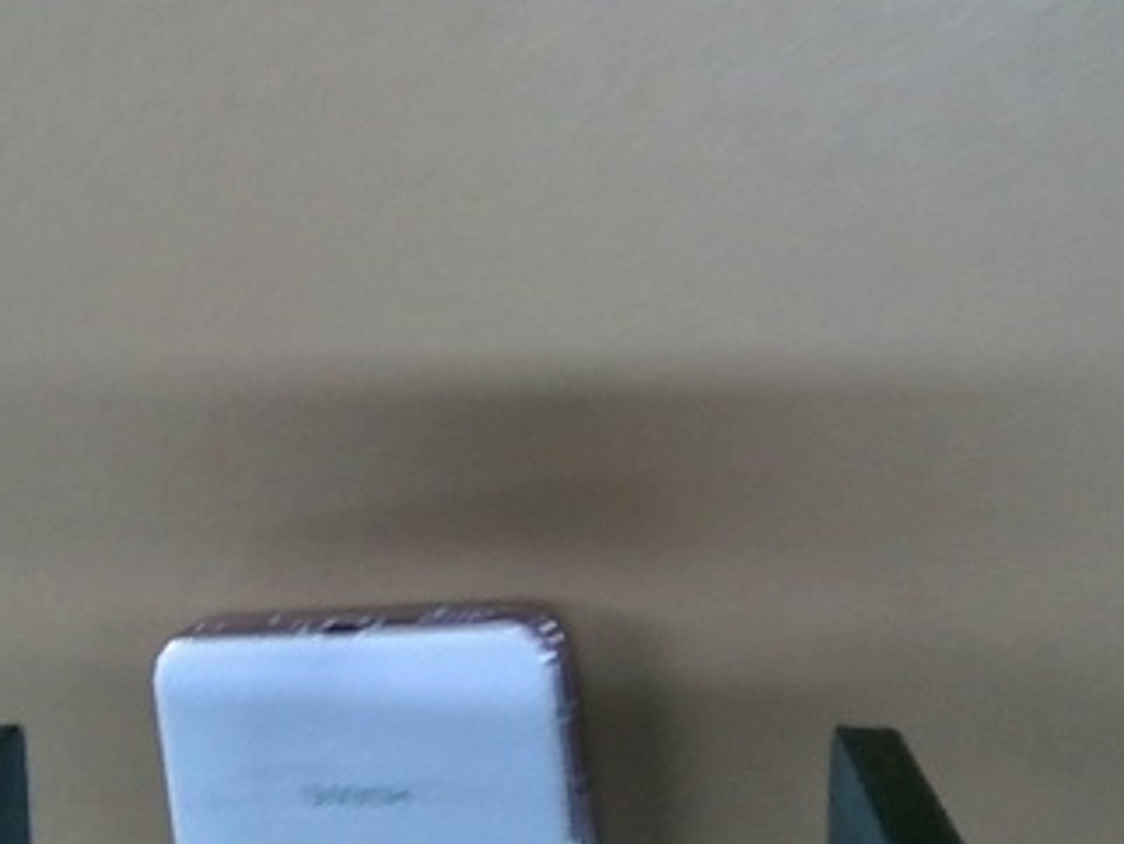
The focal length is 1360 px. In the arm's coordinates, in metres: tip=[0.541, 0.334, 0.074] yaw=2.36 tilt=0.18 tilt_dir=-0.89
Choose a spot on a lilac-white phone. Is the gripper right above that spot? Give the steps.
Lilac-white phone: at (379, 831)
Going straight down, the gripper lands at: (539, 560)
Offset right in the picture ≈ -0.026 m
Offset up in the picture ≈ -0.044 m
Picture right, in the arm's axes = (cos(yaw), sin(yaw)) = (cos(2.36), sin(2.36)) = (-0.710, 0.704)
Picture up, in the arm's axes = (-sin(yaw), cos(yaw)) = (-0.704, -0.710)
Move = offset right * picture right + offset up * picture up = -0.026 * (-0.710, 0.704) + (-0.044) * (-0.704, -0.710) = (0.049, 0.013) m
Target = tip + move = (0.541, 0.334) + (0.049, 0.013) = (0.590, 0.347) m
Distance to move = sqrt(0.049^2 + 0.013^2) = 0.051 m
Lined up (within 0.02 m)? 0.051 >= 0.02, so no
